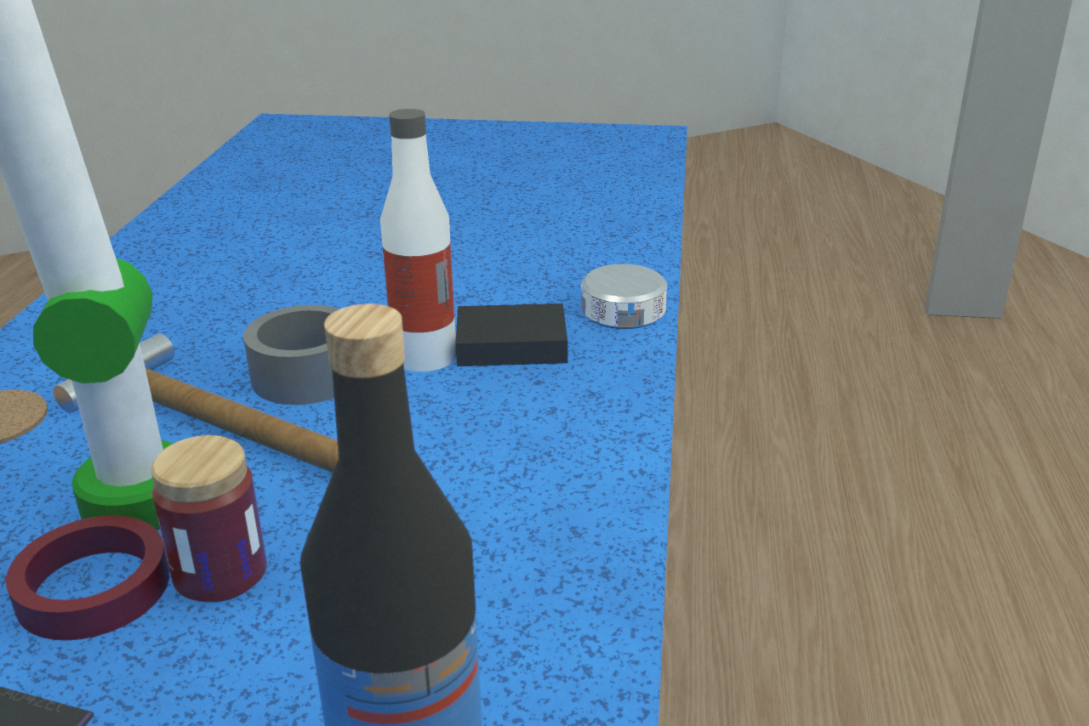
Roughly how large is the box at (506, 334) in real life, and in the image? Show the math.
True size ≈ 10.1 cm
Endpoints: (456, 336), (566, 333)
Size in the image = √((566 - 456)² + (336 - 333)²) = 110 px
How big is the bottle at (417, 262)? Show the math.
True size ≈ 23.5 cm
Endpoints: (407, 108), (424, 370)
Size in the image = √((424 - 407)² + (370 - 108)²) = 263 px
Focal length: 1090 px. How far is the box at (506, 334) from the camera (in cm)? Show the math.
Distance = focal length × true size / size in the image = 1090 × 10.1 / 110 = 100.1 cm
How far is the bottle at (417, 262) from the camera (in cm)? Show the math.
Distance = focal length × true size / size in the image = 1090 × 23.5 / 263 = 97.4 cm
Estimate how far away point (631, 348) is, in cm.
103.0
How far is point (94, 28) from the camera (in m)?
2.921
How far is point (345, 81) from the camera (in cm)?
328.8
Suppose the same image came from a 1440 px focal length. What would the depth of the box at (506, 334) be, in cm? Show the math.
Distance = focal length × true size / size in the image = 1440 × 10.1 / 110 = 132.2 cm
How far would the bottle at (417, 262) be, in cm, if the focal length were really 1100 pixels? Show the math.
Distance = focal length × true size / size in the image = 1100 × 23.5 / 263 = 98.3 cm
